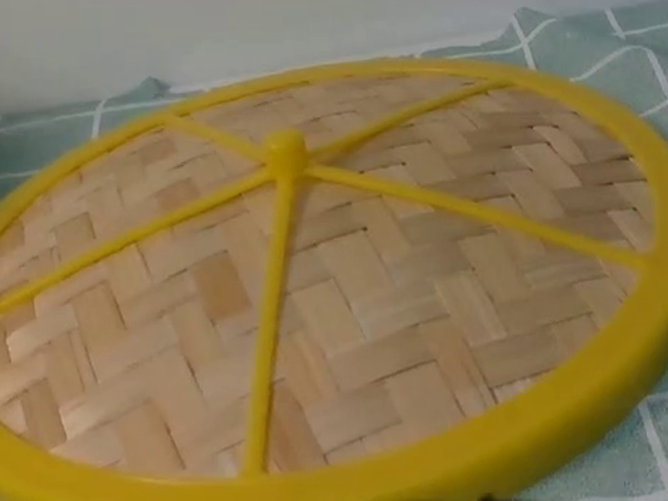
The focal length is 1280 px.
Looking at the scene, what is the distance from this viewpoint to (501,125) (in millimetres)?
452

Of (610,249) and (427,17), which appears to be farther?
(427,17)

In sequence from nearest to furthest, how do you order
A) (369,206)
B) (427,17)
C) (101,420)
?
(101,420), (369,206), (427,17)

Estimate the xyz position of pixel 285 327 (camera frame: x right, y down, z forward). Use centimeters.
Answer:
(-1.4, 2.2, 37.3)

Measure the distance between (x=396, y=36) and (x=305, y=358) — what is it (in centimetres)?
26.9

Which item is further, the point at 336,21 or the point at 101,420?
the point at 336,21

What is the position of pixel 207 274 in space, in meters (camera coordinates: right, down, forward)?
(-0.039, 0.007, 0.400)

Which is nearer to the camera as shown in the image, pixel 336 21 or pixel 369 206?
pixel 369 206

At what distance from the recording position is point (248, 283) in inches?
15.37

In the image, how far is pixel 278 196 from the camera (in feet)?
1.36

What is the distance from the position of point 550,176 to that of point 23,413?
7.12 inches

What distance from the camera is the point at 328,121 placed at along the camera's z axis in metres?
0.47

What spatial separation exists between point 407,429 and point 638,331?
0.240 ft

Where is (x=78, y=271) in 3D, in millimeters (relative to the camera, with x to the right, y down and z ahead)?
(-83, 7, 425)

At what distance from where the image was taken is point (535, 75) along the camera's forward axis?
50.2 cm

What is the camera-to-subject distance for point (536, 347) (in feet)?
1.17

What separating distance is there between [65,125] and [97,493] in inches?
10.56

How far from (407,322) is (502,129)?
4.29 inches

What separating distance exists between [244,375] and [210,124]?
0.513 ft

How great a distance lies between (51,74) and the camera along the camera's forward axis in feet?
1.97

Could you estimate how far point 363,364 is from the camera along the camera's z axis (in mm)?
359

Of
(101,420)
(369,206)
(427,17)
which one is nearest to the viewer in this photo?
(101,420)

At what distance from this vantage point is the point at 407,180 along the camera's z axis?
418 mm
